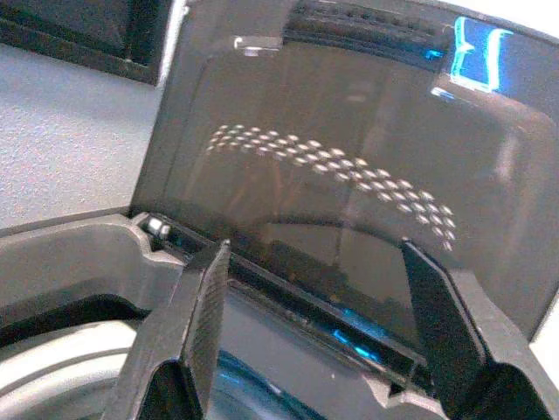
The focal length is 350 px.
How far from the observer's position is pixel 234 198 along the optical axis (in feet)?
1.203

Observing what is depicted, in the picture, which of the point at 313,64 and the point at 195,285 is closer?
the point at 195,285

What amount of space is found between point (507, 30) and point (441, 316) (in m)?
0.268

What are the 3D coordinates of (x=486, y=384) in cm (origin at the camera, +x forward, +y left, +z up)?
(7.0, -4.1, -3.5)

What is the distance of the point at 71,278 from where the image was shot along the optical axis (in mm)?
364

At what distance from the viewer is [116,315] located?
39.1cm

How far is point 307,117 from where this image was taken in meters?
0.327

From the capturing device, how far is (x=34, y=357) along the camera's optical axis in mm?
325

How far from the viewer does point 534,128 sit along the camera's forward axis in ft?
0.844

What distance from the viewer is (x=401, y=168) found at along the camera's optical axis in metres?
0.294

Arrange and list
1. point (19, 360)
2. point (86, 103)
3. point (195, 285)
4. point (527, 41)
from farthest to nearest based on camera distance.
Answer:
point (86, 103) → point (19, 360) → point (527, 41) → point (195, 285)

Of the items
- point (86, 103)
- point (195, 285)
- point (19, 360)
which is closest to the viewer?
point (195, 285)

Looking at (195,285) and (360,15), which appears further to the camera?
(360,15)

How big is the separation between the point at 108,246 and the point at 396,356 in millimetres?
300

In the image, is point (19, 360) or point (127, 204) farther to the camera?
point (127, 204)

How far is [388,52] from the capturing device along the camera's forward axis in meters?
0.294

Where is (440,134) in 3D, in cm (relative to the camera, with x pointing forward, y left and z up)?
(28.0, -12.8, 5.7)

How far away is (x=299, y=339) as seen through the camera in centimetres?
30.1

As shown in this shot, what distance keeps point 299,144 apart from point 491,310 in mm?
271

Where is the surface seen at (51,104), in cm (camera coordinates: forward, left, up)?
(39.1, 25.2, 11.2)

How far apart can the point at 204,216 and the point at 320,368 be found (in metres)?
0.190

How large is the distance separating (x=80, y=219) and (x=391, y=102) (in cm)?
32.8

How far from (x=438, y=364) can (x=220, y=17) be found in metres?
0.379
